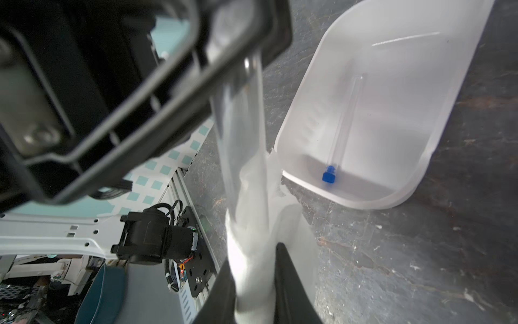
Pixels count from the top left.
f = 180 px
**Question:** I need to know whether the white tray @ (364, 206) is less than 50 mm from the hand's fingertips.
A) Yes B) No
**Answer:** B

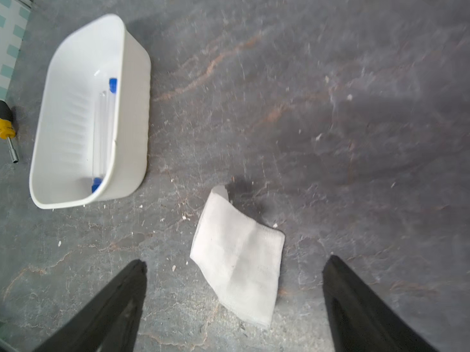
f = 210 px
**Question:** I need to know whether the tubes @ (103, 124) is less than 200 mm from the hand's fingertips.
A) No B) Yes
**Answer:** A

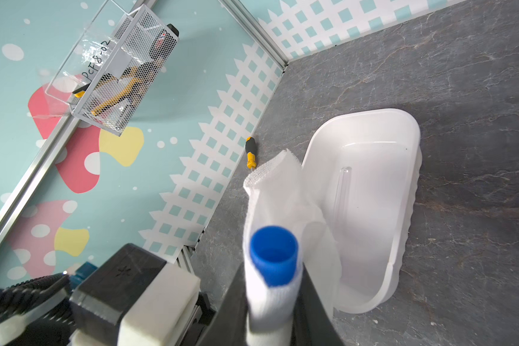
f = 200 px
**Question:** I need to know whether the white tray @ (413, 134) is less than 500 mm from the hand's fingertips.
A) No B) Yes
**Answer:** B

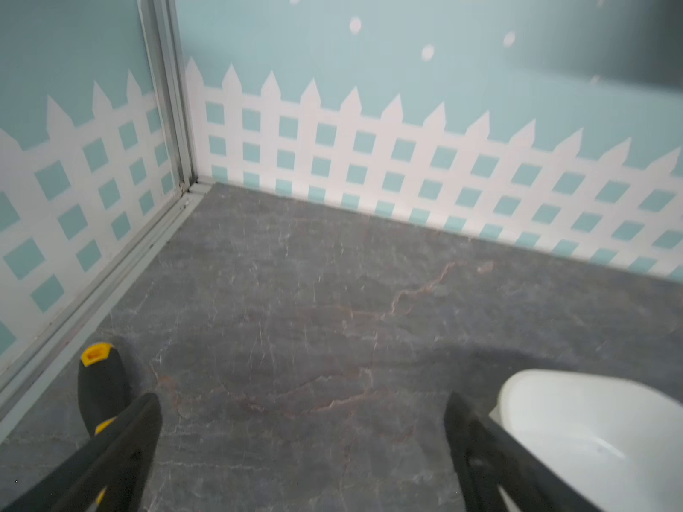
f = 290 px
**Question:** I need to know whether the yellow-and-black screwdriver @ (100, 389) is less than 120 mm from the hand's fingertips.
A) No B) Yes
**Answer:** A

